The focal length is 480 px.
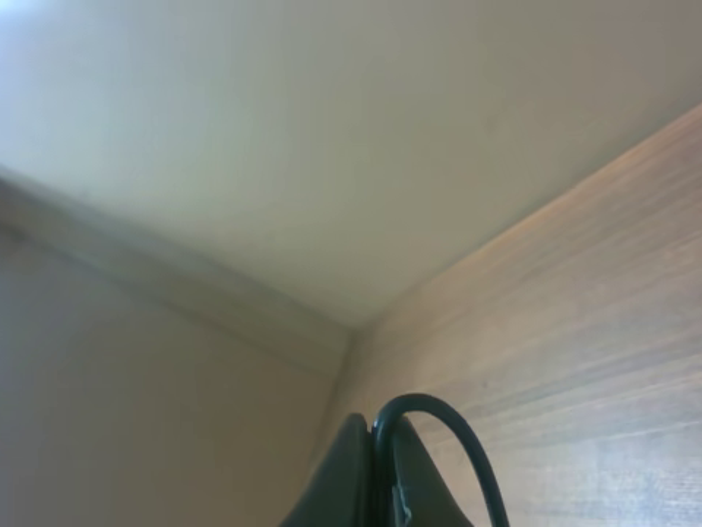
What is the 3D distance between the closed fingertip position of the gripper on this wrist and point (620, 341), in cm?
33.2

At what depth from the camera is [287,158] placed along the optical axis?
0.622 meters

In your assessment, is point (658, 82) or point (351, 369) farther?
point (351, 369)

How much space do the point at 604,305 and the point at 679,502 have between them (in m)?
0.164

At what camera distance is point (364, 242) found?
0.718m

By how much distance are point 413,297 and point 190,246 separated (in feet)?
1.371

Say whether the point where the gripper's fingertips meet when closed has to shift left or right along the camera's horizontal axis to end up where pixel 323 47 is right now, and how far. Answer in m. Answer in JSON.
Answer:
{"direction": "left", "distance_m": 0.032}

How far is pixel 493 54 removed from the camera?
423 mm

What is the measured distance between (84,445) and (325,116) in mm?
609

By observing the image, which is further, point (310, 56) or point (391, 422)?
point (310, 56)

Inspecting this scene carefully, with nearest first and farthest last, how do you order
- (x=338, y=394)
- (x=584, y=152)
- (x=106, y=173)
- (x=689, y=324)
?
(x=689, y=324) < (x=584, y=152) < (x=106, y=173) < (x=338, y=394)

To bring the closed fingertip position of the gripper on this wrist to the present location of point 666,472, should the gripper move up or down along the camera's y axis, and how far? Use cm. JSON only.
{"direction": "down", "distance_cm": 9.4}

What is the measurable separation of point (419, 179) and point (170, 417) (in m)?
0.556

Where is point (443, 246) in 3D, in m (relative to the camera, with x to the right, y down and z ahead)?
(0.133, -0.024, 0.667)

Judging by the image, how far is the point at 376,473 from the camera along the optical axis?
0.075m

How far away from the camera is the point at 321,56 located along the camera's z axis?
0.482m

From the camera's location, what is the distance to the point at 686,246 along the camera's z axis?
338 millimetres

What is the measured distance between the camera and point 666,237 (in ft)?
1.181

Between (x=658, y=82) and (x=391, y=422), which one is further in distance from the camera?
(x=658, y=82)

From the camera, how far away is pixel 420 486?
6.3 centimetres

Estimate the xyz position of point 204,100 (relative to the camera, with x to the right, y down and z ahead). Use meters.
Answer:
(-0.177, -0.197, 0.583)

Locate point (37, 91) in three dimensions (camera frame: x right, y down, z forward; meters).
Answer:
(-0.424, -0.233, 0.664)

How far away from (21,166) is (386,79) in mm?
694

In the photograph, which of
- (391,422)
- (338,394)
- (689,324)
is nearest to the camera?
(391,422)

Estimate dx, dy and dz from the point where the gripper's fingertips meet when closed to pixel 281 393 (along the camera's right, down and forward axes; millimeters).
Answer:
(-130, 199, 770)

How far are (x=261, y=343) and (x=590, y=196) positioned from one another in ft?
2.037

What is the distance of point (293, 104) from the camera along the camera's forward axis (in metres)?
0.546
